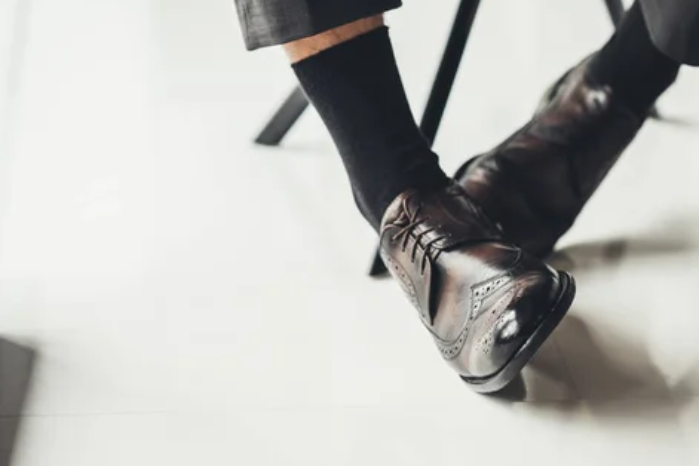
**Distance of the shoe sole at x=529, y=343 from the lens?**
about 1.38 meters

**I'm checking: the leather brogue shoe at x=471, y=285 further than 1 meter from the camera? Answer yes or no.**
yes

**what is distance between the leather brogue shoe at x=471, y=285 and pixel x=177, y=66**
about 0.79 meters

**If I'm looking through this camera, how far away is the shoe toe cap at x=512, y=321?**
about 1.38 meters

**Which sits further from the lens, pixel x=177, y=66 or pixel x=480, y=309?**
pixel x=177, y=66

